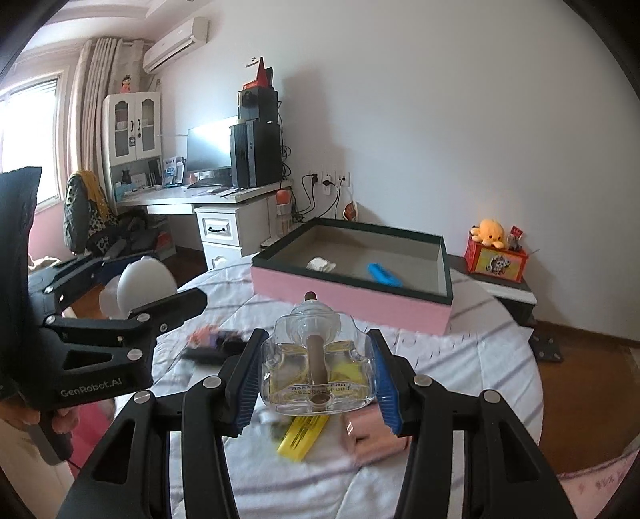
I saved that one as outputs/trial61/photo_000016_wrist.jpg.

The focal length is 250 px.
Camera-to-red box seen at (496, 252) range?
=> 96.5 centimetres.
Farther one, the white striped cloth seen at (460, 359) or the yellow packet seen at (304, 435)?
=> The white striped cloth.
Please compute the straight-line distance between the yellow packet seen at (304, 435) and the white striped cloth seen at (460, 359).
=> 19.2 centimetres.
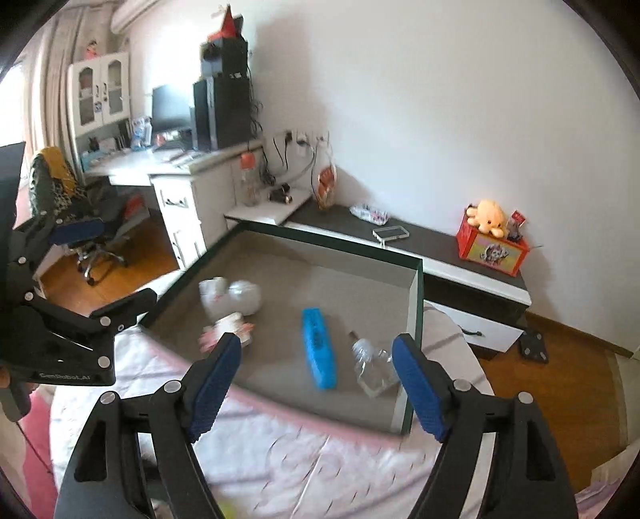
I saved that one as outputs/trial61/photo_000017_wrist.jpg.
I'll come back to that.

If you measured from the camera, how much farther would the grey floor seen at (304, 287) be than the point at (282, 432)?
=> 14.5 centimetres.
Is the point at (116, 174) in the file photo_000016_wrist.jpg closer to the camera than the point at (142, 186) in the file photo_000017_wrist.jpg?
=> Yes.
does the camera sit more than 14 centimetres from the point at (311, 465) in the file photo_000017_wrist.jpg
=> Yes.
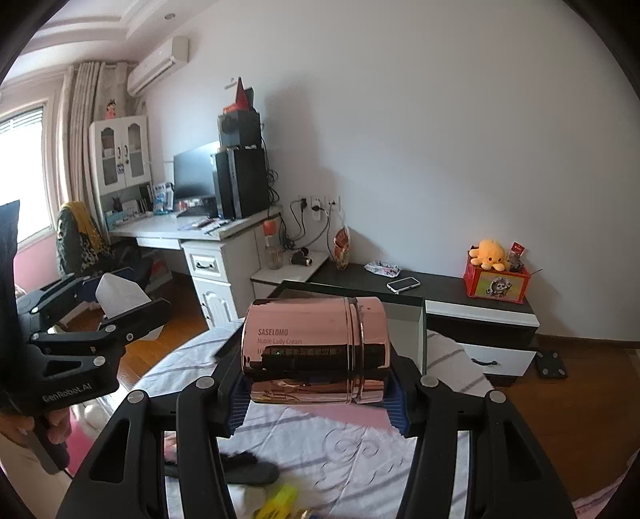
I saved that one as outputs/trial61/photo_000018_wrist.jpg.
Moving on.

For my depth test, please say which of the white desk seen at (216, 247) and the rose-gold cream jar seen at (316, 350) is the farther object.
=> The white desk.
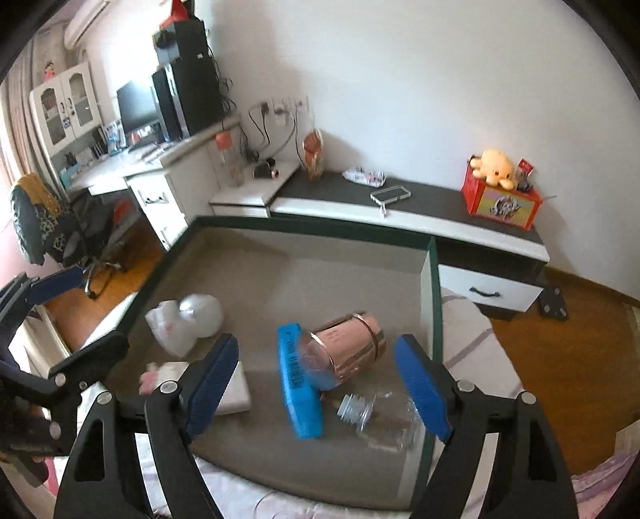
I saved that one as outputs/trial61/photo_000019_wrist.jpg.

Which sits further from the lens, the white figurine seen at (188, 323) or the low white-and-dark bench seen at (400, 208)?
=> The low white-and-dark bench.
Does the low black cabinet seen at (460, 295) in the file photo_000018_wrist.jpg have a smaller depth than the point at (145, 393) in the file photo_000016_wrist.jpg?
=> No.
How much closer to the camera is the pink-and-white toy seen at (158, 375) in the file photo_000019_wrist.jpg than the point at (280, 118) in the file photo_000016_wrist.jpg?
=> 114.9 centimetres.
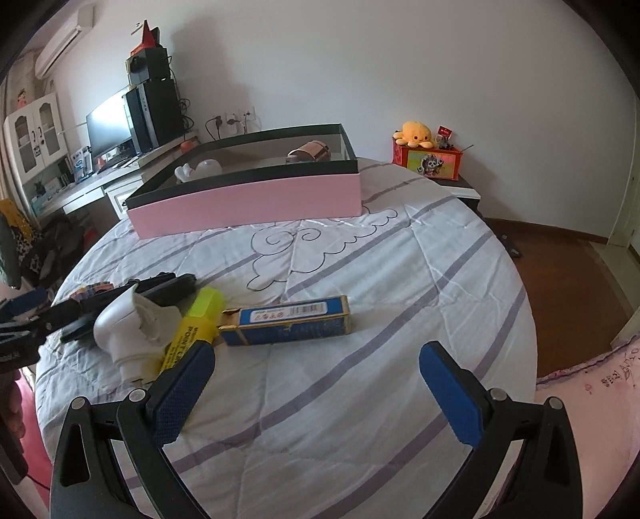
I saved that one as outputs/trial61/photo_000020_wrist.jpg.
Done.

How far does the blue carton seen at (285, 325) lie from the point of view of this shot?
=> 13.4 centimetres.
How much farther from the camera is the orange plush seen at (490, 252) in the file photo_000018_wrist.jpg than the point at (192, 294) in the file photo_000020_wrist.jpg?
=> 73.4 centimetres.
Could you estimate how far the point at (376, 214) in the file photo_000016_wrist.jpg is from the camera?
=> 136.6 centimetres.
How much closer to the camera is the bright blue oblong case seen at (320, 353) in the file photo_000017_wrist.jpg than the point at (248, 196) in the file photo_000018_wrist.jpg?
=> 97.7 centimetres.
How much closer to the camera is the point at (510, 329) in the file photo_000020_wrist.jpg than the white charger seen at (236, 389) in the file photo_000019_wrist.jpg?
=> 4.7 centimetres.
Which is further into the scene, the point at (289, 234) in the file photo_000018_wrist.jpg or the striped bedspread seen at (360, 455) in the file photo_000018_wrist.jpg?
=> The point at (289, 234) in the file photo_000018_wrist.jpg.
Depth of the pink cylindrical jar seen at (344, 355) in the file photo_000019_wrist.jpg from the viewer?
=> 15.6 centimetres.
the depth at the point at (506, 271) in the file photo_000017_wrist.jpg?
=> 88.2 centimetres.
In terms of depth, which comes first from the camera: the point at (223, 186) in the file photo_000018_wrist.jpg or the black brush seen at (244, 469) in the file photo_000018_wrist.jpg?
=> The black brush seen at (244, 469) in the file photo_000018_wrist.jpg.
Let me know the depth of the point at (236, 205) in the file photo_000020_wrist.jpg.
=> 23.5 centimetres.
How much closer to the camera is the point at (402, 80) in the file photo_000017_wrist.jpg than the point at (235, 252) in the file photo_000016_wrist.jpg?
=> 41.9 centimetres.
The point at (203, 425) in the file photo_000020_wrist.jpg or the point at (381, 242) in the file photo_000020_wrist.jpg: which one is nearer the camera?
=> The point at (203, 425) in the file photo_000020_wrist.jpg.
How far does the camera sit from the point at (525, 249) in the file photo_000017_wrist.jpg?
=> 78.5 centimetres.
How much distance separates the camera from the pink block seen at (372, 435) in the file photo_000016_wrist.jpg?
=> 14.3 centimetres.
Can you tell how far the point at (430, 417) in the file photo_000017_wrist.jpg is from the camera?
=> 6.6 centimetres.
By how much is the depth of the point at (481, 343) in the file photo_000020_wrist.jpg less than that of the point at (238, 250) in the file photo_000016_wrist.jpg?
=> 105.6 centimetres.
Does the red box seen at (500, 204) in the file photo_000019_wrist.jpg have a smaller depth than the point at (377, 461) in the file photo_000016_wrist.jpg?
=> No.
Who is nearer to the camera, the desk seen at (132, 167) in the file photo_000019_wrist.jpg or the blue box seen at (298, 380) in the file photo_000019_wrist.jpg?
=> The blue box.
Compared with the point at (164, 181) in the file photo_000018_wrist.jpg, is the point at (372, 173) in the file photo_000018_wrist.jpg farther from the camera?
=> No.
